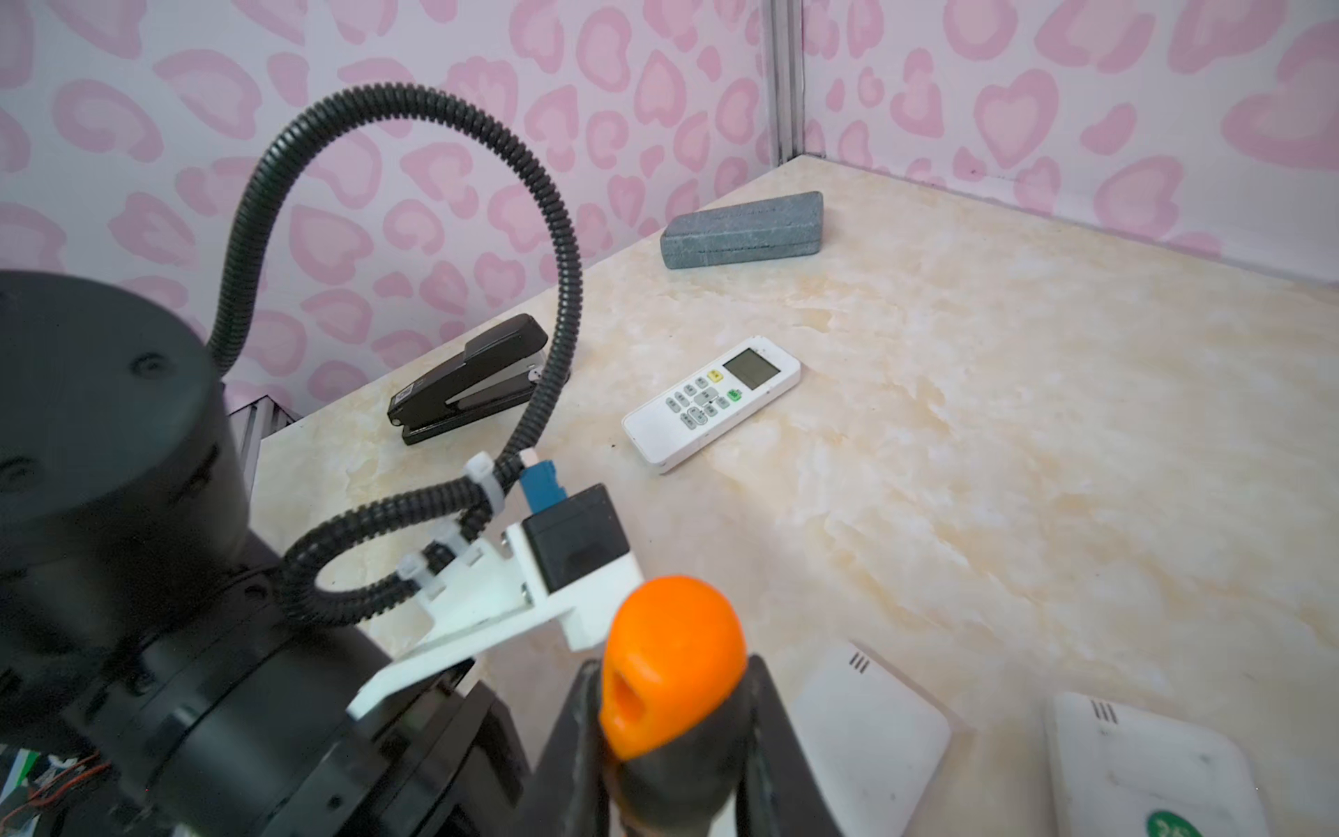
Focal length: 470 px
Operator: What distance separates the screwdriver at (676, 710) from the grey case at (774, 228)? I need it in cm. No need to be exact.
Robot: 44 cm
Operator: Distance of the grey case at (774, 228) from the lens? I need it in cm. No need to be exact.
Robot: 44 cm
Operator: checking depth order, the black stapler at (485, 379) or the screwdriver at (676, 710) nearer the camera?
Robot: the screwdriver
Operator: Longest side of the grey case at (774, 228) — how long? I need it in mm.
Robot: 158 mm
